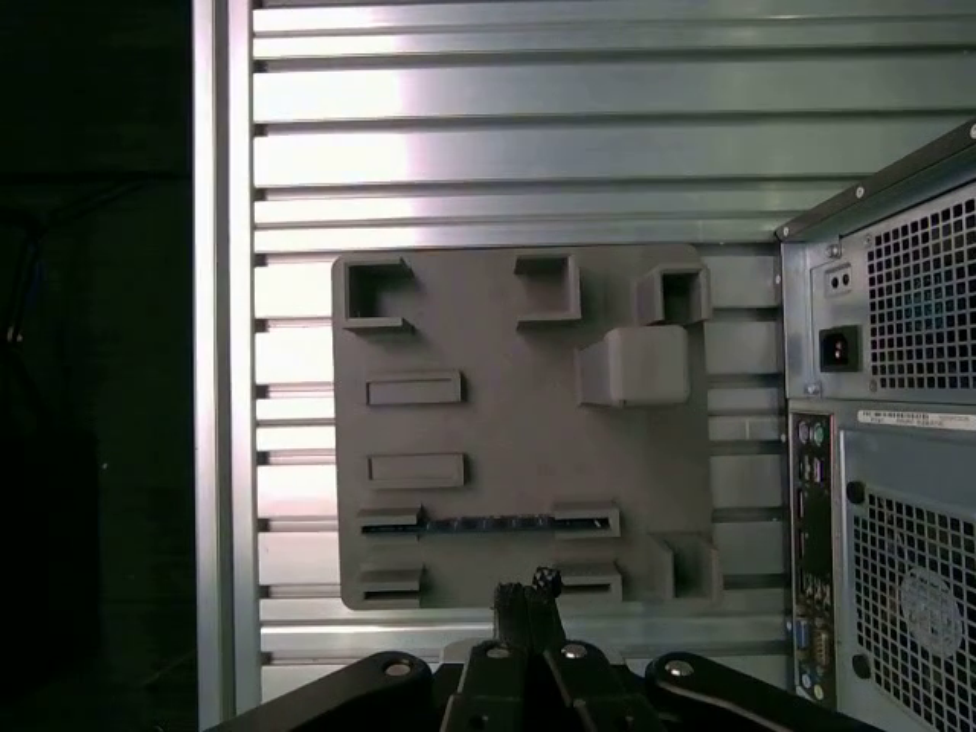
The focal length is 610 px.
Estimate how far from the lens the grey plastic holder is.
Its depth is about 35.4 centimetres.
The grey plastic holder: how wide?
Best guess: 21.7 centimetres.
